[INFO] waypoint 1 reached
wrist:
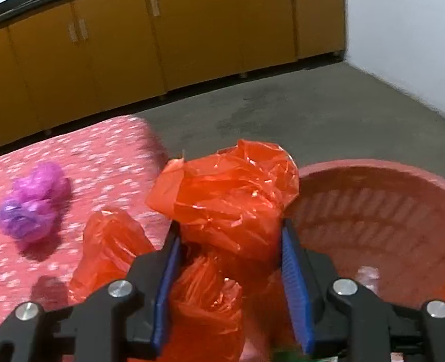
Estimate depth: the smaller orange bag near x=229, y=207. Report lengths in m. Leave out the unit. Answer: 0.10
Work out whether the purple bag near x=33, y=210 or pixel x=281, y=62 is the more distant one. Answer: pixel x=281, y=62
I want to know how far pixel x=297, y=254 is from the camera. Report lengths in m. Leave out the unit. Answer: 0.09
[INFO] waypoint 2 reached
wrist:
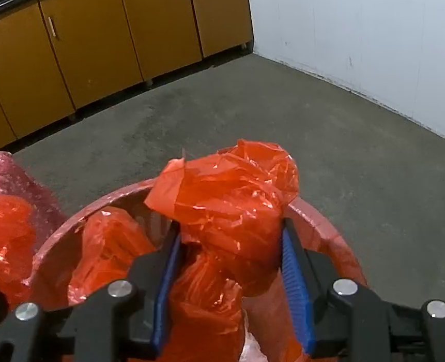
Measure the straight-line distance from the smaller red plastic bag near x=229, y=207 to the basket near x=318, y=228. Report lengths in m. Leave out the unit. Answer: 0.16
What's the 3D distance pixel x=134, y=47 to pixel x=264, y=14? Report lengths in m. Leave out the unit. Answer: 0.76
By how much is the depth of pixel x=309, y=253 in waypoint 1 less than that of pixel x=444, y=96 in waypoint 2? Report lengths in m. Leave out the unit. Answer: 0.82
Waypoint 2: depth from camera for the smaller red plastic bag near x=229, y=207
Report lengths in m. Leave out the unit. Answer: 0.10
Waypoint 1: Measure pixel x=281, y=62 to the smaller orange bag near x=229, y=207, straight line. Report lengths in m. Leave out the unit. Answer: 1.81
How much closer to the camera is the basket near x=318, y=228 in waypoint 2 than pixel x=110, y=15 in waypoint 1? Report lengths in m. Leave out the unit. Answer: 1.10
